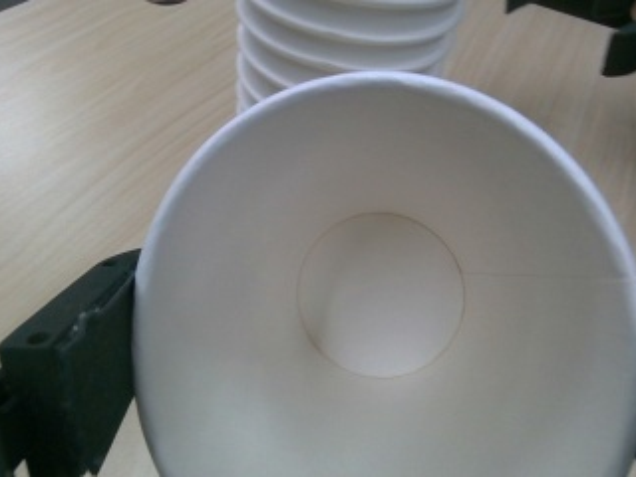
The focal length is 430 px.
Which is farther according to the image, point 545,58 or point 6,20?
point 545,58

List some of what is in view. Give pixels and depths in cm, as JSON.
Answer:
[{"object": "cup", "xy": [392, 299], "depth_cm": 10.4}]

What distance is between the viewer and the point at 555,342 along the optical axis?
78 millimetres

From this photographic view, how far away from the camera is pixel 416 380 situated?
102 millimetres

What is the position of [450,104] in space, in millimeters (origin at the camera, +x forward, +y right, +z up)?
(73, 22, 23)

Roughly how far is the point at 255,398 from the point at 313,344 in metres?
0.02

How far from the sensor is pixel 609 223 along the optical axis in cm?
6.6

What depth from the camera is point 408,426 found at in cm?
9.5

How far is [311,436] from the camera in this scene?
0.302ft

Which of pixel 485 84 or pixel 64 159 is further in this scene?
pixel 485 84

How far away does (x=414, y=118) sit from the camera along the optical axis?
0.256 ft

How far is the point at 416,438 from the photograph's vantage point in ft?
0.30

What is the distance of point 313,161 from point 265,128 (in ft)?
0.05

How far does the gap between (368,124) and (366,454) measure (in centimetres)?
6.7

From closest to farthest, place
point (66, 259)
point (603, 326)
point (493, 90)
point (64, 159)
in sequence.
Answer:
point (603, 326) < point (66, 259) < point (64, 159) < point (493, 90)

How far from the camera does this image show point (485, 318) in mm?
96

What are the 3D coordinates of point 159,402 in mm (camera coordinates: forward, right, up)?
(78, -29, -30)

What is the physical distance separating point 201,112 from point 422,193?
0.27m
